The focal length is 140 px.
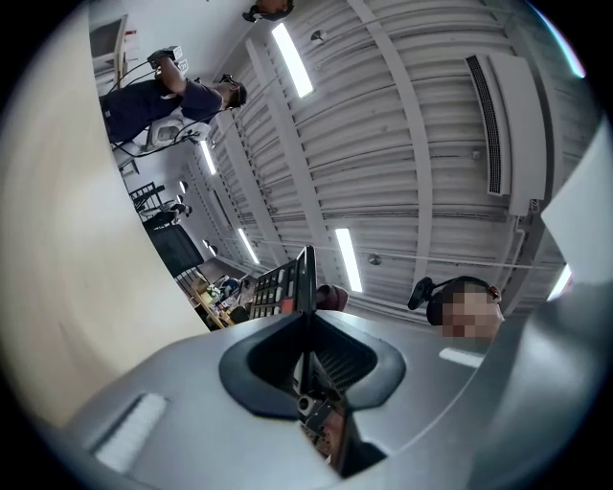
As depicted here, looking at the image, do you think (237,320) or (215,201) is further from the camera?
(215,201)

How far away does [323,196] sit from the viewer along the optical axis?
2.516 metres

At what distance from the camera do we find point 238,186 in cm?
391.3

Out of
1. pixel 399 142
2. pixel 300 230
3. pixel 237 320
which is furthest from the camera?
pixel 300 230

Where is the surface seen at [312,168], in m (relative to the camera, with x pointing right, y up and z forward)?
(0.132, 1.260, 2.335)

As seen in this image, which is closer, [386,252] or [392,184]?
[392,184]

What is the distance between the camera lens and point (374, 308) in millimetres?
2532

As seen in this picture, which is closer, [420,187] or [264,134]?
[420,187]

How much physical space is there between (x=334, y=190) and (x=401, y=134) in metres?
1.298

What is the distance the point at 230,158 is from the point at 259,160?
774 mm

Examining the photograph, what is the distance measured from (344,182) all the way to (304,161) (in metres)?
0.796

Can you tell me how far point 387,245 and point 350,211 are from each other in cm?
85.6

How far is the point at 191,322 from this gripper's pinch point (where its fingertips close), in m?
0.542

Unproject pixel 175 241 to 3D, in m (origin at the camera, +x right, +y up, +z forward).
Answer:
(-1.101, -0.002, 0.983)

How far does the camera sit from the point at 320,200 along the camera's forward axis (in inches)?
102.29

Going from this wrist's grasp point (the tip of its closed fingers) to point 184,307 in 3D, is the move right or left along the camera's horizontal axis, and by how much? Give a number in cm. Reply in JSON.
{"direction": "left", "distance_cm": 46.8}

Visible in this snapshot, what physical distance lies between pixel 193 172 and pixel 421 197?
6822 millimetres

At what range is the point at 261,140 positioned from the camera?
2604 millimetres

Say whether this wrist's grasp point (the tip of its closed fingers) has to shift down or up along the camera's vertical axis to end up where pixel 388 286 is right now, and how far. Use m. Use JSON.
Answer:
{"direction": "down", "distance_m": 0.866}

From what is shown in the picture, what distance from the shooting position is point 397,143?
141.7 centimetres

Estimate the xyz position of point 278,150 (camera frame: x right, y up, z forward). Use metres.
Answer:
(-0.527, 1.786, 2.529)

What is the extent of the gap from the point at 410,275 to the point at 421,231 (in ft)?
3.164

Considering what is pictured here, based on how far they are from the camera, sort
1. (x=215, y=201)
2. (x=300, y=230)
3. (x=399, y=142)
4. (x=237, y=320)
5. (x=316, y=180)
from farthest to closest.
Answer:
(x=215, y=201) > (x=300, y=230) > (x=316, y=180) > (x=237, y=320) > (x=399, y=142)

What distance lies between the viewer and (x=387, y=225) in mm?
2072

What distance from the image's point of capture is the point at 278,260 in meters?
4.007

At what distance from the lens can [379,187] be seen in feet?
6.094

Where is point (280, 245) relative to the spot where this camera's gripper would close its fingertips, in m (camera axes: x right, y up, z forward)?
(-0.704, -0.059, 3.858)
